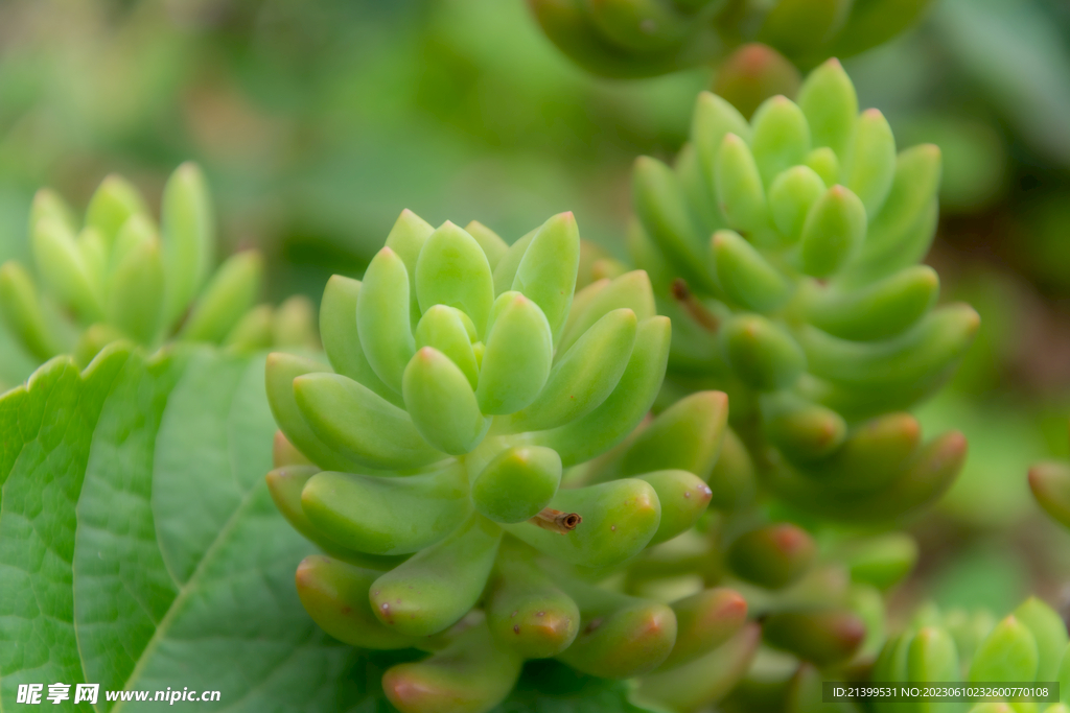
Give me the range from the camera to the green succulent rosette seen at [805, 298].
The camera is 18.3 cm from the green succulent rosette seen at [805, 298].
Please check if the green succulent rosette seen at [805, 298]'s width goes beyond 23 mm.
Yes
